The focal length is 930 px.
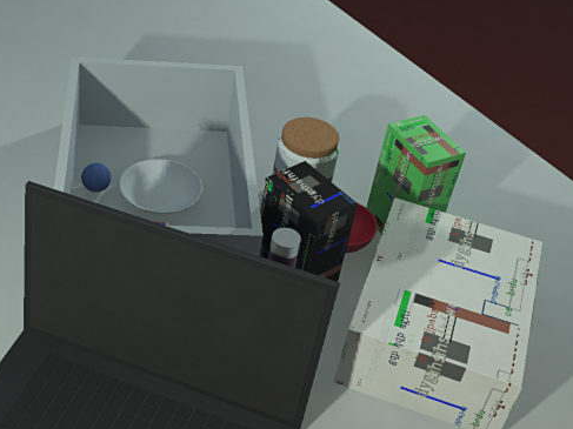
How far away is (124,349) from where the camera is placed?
3.542 feet

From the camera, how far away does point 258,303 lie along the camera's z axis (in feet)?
3.22

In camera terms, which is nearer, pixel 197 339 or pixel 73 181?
pixel 197 339

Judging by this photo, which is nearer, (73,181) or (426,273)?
(426,273)

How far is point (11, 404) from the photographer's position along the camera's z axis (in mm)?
1029

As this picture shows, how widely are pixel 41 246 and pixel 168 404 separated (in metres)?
0.23

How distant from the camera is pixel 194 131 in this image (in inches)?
58.04

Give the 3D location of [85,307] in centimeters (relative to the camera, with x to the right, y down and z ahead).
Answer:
(-23.2, 10.8, 106.1)

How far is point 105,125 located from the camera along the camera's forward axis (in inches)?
57.12

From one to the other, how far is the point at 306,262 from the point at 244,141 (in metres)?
0.22

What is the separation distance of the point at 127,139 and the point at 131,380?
476 millimetres

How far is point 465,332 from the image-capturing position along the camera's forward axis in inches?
43.25

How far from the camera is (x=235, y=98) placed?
1.38 metres

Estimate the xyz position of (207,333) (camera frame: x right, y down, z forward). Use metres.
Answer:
(-0.087, 0.132, 1.027)

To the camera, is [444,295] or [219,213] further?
[219,213]

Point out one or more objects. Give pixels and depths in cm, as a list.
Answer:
- box [444,319]: 110.9 cm
- laptop [139,366]: 108.7 cm
- ball [95,178]: 130.2 cm

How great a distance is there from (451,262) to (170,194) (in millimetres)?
417

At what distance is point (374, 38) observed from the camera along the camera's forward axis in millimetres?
1775
